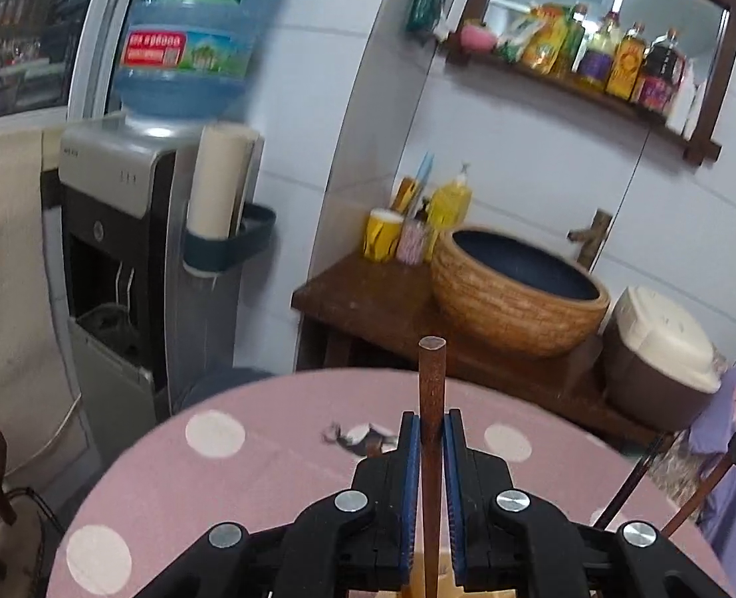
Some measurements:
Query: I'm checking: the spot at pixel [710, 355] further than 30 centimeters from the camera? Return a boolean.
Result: true
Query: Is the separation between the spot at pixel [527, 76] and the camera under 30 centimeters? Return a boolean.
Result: false
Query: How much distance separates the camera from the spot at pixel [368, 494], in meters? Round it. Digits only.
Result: 0.08
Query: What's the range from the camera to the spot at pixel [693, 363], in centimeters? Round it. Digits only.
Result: 50
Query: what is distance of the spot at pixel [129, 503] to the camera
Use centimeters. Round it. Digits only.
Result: 31
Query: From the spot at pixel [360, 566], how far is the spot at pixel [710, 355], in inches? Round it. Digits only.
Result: 28
